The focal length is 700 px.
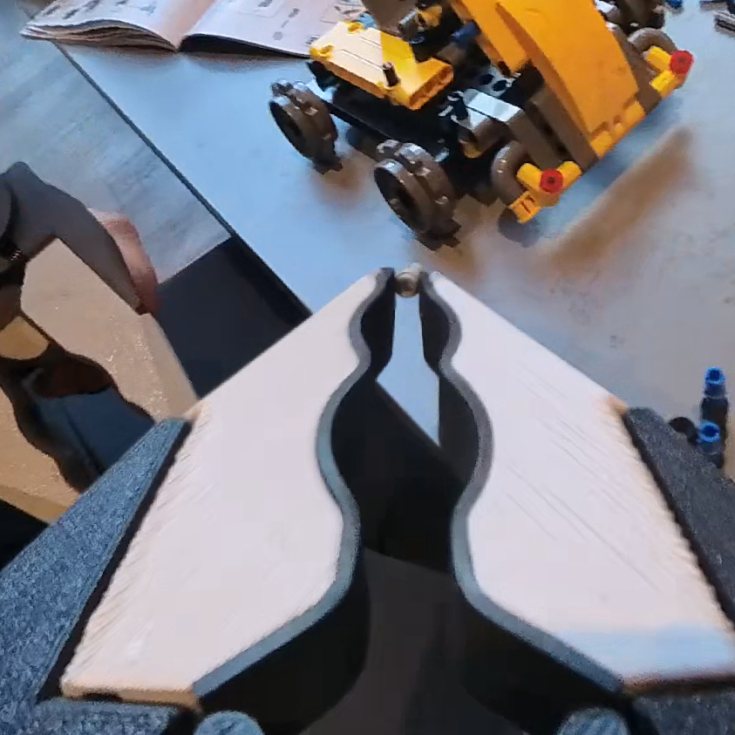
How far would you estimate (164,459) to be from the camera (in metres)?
0.09

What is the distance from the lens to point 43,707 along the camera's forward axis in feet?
0.21

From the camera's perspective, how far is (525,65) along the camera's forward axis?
0.22m

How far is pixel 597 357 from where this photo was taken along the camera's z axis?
217mm

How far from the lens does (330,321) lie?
0.387ft

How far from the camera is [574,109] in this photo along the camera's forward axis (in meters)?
0.22

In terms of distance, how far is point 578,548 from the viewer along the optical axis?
0.07 metres
